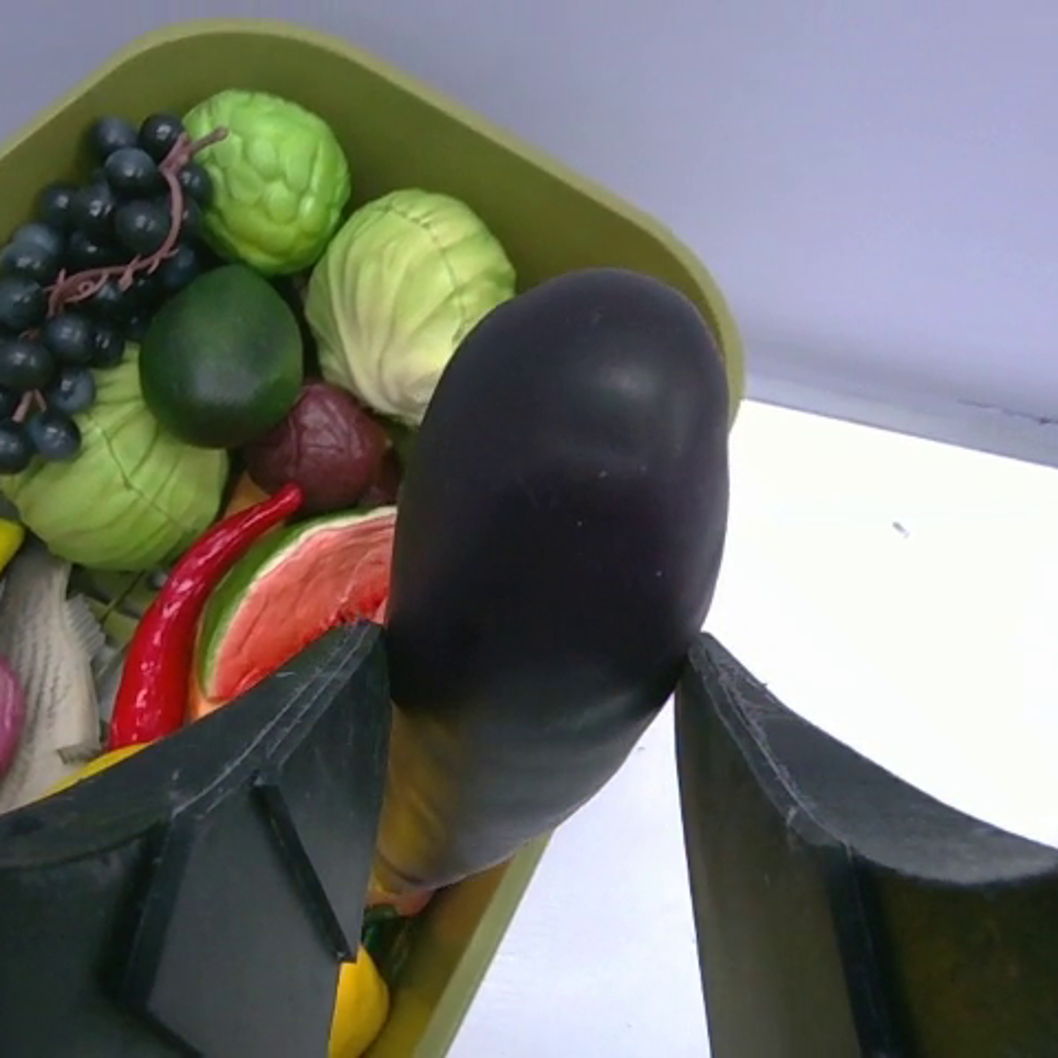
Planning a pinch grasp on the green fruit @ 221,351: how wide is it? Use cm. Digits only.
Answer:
6
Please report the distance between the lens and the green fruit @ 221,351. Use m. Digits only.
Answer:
0.34
